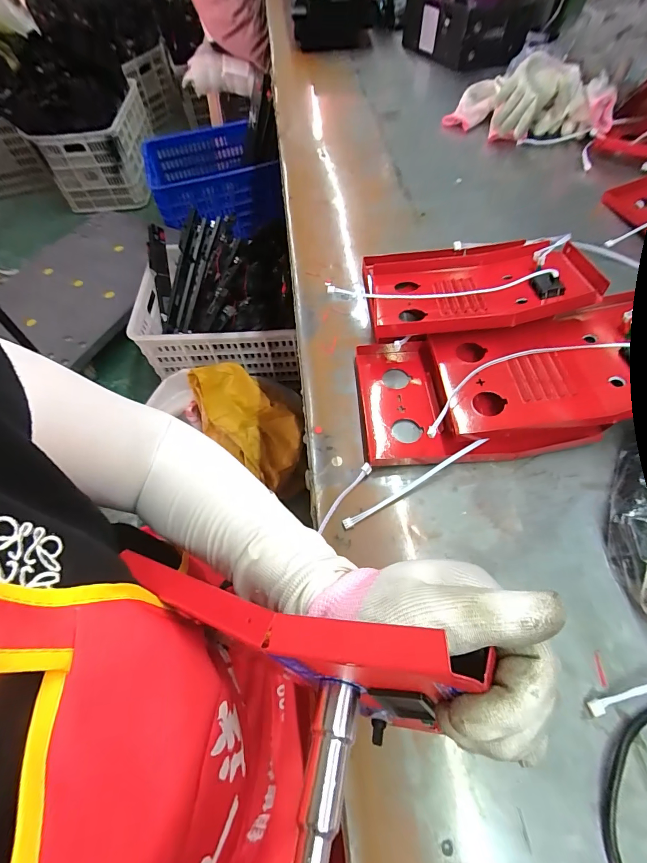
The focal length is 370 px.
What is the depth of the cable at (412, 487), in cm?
35.0
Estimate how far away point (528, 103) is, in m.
0.62
